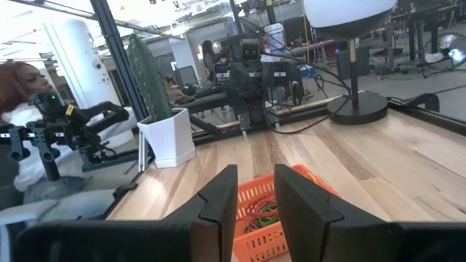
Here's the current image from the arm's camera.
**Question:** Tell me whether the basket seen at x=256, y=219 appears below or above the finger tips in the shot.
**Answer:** below

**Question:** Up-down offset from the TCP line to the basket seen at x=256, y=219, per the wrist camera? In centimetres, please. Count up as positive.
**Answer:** -19.5

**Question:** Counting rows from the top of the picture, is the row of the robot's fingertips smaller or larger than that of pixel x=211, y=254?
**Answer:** smaller

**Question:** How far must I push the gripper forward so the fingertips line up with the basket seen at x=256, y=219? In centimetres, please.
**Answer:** 19.5

